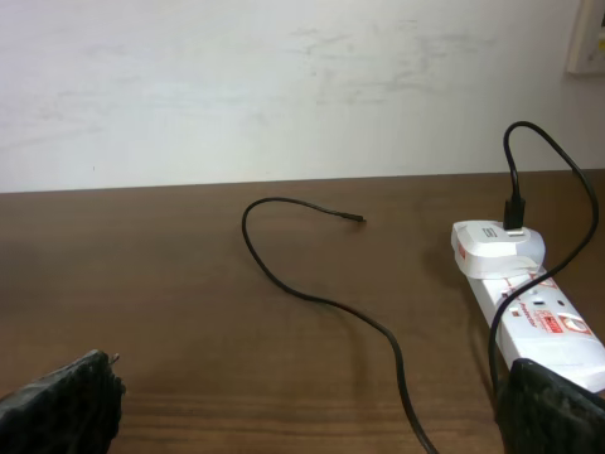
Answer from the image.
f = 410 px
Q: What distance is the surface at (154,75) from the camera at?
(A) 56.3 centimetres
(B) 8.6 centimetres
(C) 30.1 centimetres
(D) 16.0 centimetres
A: A
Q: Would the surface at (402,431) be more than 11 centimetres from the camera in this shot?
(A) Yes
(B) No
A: A
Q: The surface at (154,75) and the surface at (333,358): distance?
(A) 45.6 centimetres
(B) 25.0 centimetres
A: A
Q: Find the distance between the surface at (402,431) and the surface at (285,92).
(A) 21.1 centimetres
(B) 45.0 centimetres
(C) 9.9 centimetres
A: B
